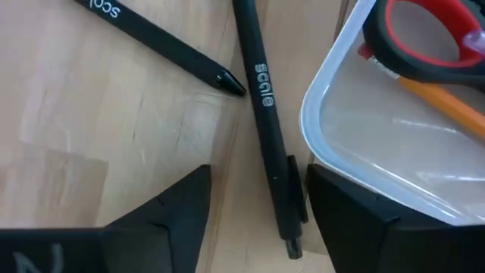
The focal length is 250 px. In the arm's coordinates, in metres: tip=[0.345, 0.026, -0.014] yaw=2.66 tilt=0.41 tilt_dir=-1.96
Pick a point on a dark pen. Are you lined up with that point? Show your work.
Dark pen: at (264, 114)
Where the gripper would land: (264, 177)
Error right in the image ~ 0.000 m
Error up in the image ~ 0.027 m
Image right, in the arm's axes = (cos(yaw), sin(yaw)) = (cos(2.66), sin(2.66)) = (-0.886, 0.463)
Image up, in the arm's axes = (-sin(yaw), cos(yaw)) = (-0.463, -0.886)
Move = error right * image right + error up * image up = 0.000 * (-0.886, 0.463) + 0.027 * (-0.463, -0.886) = (-0.013, -0.024) m
New position = tip + move = (0.345, 0.026) + (-0.013, -0.024) = (0.332, 0.002) m
Distance to move = sqrt((-0.013)**2 + (-0.024)**2) = 0.027 m
Lined up (within 0.02 m)? 0.027 >= 0.02, so no
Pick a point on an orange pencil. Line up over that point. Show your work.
Orange pencil: at (444, 102)
Where the gripper would land: (264, 177)
Error right in the image ~ 0.071 m
Error up in the image ~ 0.032 m
Image right, in the arm's axes = (cos(yaw), sin(yaw)) = (cos(2.66), sin(2.66)) = (-0.886, 0.463)
Image up, in the arm's axes = (-sin(yaw), cos(yaw)) = (-0.463, -0.886)
Move = error right * image right + error up * image up = 0.071 * (-0.886, 0.463) + 0.032 * (-0.463, -0.886) = (-0.078, 0.005) m
New position = tip + move = (0.345, 0.026) + (-0.078, 0.005) = (0.267, 0.031) m
Distance to move = sqrt((-0.078)**2 + 0.005**2) = 0.078 m
Already lined up (within 0.02 m)? 0.078 >= 0.02, so no
